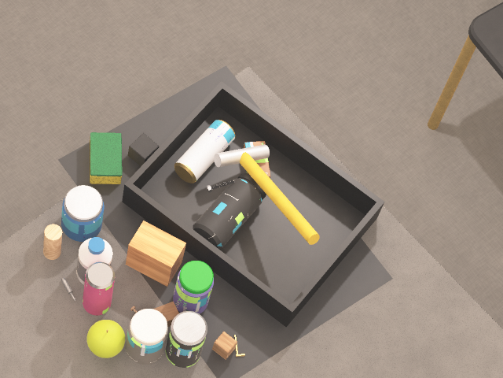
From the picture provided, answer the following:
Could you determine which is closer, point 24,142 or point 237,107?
point 237,107

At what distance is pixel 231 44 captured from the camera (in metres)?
4.29

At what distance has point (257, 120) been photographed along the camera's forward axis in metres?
3.30

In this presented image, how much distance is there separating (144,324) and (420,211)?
1.30 meters

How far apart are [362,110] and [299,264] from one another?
1.10 meters

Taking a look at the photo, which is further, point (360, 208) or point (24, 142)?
point (24, 142)

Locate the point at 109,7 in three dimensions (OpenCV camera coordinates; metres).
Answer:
(-0.362, -0.462, 4.290)

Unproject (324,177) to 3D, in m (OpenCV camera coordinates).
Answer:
(0.142, -0.022, 3.287)

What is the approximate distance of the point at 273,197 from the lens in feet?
10.33

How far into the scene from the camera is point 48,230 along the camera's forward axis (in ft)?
10.15

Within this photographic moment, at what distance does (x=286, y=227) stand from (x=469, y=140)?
44.38 inches

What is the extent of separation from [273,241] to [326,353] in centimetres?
24.5

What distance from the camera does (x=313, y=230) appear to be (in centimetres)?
307.6

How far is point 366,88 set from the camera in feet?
14.05

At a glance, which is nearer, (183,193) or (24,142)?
(183,193)

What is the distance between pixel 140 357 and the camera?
305.8 cm

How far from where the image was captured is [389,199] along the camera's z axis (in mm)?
4148

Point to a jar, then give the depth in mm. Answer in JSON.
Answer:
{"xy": [82, 213], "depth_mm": 3107}
